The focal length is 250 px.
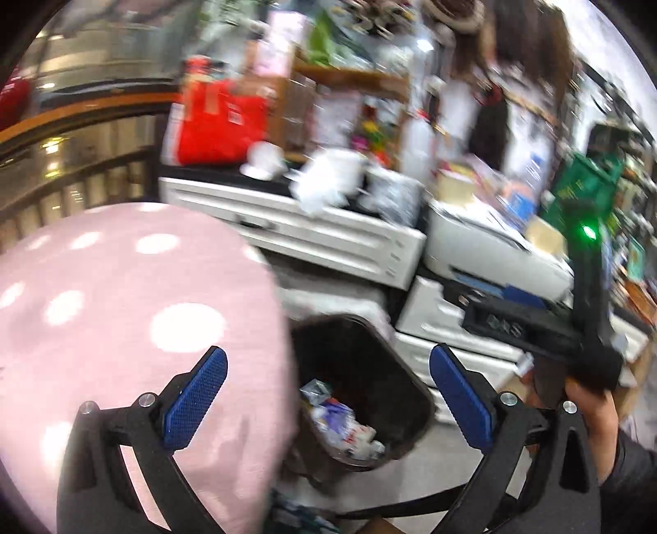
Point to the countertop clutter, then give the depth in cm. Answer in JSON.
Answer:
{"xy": [328, 180], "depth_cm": 52.1}

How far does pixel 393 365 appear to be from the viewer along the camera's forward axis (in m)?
0.446

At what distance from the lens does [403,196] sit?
471 mm

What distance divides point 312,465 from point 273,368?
0.301m

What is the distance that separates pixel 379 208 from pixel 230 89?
0.518 m

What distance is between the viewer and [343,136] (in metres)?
0.651

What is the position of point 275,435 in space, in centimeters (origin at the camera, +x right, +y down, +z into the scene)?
(-3.9, 11.5, 15.3)

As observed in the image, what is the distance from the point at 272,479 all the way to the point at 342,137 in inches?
29.78

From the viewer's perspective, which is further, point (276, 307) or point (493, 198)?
point (493, 198)

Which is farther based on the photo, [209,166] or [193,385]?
[209,166]

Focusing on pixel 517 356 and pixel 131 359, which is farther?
pixel 517 356

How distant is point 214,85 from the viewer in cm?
49.9

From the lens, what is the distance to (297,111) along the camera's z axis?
2.717ft

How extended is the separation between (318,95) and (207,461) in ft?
2.925

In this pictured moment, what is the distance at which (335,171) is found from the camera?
0.526 metres

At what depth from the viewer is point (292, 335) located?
1.574ft

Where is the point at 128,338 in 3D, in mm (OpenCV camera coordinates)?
(-197, 61, 184)

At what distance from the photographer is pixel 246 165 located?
25.26 inches
